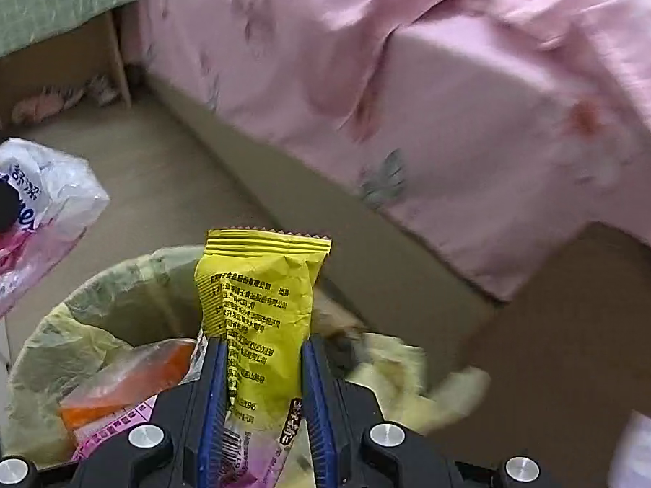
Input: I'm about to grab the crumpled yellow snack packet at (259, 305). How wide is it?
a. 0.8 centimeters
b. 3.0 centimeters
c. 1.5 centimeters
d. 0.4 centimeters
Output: b. 3.0 centimeters
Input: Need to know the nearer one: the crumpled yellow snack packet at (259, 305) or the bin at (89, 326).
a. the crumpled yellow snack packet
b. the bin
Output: a. the crumpled yellow snack packet
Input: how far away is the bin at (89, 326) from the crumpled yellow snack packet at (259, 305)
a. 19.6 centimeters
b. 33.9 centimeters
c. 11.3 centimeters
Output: a. 19.6 centimeters
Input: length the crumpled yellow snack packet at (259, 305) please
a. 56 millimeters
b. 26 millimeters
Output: a. 56 millimeters
